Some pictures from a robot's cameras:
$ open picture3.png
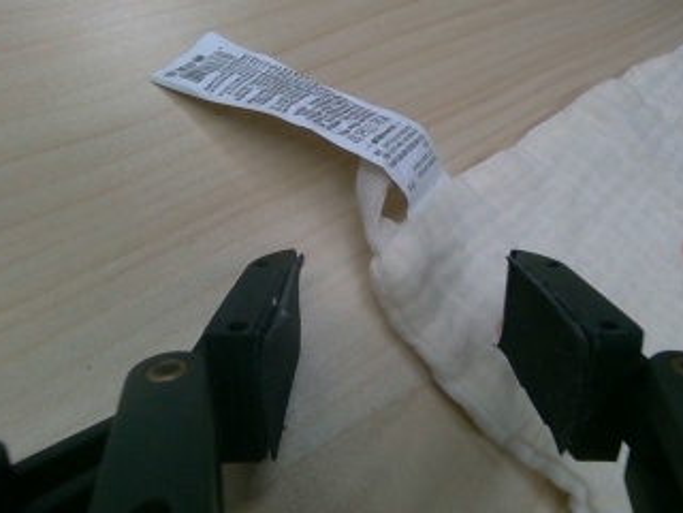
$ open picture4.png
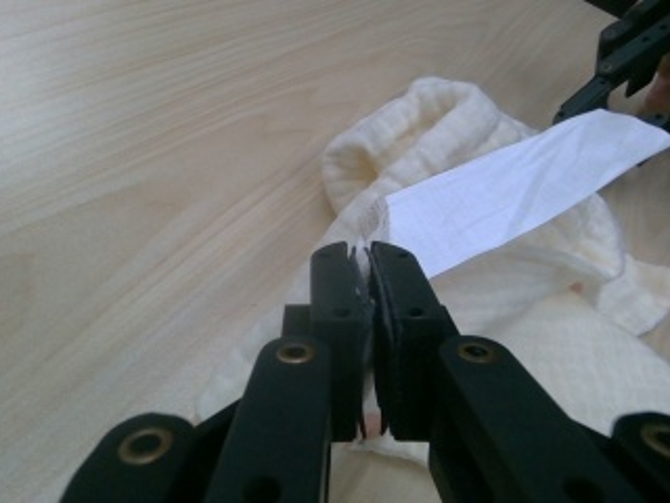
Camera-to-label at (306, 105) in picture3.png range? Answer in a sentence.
The z-distance from the camera to the label at (306, 105) in picture3.png is 137 millimetres.
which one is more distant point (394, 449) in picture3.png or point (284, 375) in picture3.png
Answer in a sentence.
Of point (394, 449) in picture3.png and point (284, 375) in picture3.png, the camera is farther from point (394, 449) in picture3.png.
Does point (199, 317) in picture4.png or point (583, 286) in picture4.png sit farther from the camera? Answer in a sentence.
As for point (199, 317) in picture4.png and point (583, 286) in picture4.png, the farther away is point (583, 286) in picture4.png.
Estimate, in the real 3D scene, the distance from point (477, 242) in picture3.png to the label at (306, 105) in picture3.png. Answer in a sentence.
The real-world distance between point (477, 242) in picture3.png and the label at (306, 105) in picture3.png is approximately 64 millimetres.
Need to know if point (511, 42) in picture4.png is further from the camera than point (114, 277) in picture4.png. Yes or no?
Yes
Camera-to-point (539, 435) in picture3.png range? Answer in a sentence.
Relative to the camera, point (539, 435) in picture3.png sits at a depth of 110 millimetres.
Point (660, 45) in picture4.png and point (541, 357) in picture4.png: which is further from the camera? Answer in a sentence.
Between point (660, 45) in picture4.png and point (541, 357) in picture4.png, the object deeper in the scene is point (660, 45) in picture4.png.
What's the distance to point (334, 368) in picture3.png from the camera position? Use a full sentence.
The distance between the camera and point (334, 368) in picture3.png comes out to 108 millimetres.
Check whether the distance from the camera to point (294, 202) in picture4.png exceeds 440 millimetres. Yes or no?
No
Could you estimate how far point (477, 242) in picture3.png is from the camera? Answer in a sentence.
The distance between the lens and point (477, 242) in picture3.png is 133 millimetres.
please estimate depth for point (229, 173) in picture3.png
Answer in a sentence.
By my estimate, point (229, 173) in picture3.png is 128 millimetres from the camera.
